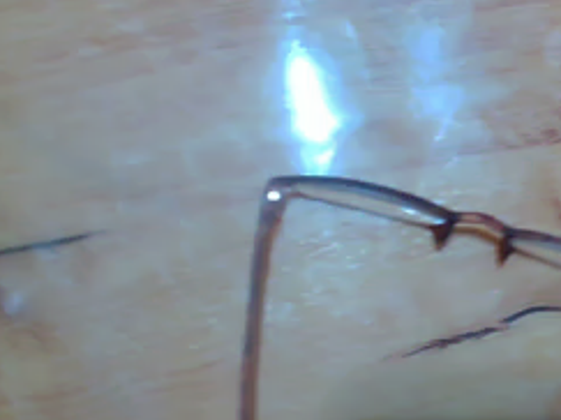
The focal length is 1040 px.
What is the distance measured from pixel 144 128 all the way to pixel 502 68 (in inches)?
4.75

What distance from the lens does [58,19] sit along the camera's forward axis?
356 millimetres

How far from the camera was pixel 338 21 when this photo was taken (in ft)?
1.151

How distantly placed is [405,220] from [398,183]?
13 millimetres

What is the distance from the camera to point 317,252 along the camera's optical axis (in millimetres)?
345

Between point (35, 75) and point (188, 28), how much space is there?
0.051 meters

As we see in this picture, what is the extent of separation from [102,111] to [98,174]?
0.021 meters

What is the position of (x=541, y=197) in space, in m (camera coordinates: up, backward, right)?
(0.004, -0.343, 0.087)

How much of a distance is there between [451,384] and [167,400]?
9.2 cm

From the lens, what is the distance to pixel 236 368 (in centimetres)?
34.4

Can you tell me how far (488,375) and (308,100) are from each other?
0.358 ft

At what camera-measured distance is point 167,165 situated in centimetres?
35.0

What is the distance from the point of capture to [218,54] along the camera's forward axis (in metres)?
0.352

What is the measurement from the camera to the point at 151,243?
13.73 inches

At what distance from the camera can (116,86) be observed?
0.353m

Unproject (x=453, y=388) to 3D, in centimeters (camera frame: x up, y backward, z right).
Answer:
(-5.9, -34.0, 5.7)

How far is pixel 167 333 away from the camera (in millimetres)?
346

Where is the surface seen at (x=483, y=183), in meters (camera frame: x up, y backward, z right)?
(0.009, -0.344, 0.068)
